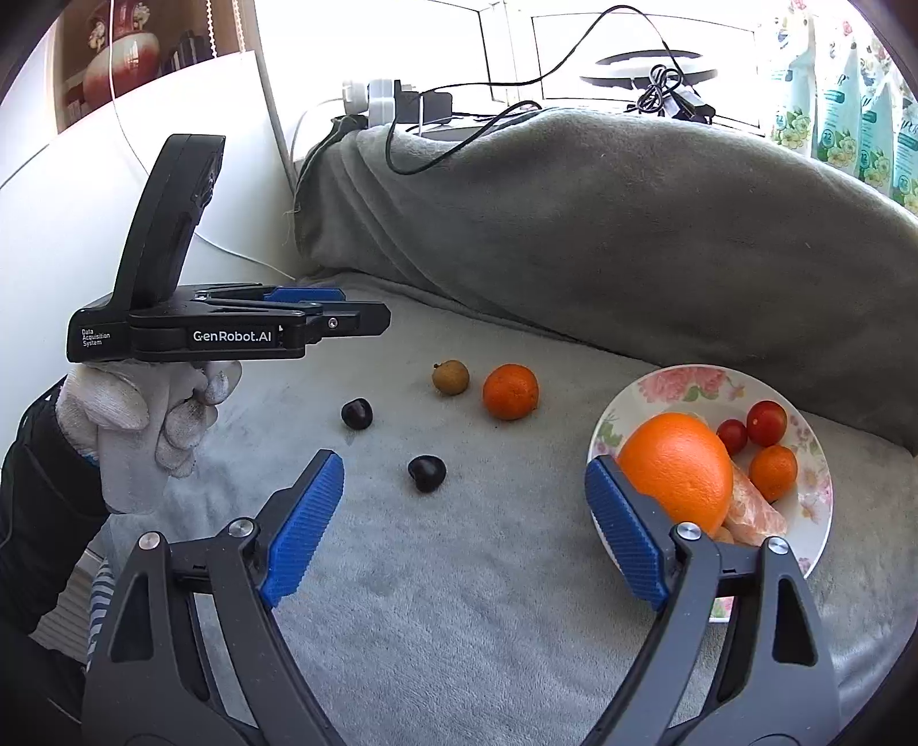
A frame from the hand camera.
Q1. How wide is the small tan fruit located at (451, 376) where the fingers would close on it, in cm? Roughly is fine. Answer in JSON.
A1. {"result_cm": 3}

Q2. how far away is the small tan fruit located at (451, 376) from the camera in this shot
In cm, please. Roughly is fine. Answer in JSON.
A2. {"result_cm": 27}

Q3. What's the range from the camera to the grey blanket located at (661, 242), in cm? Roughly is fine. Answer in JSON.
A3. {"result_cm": 20}

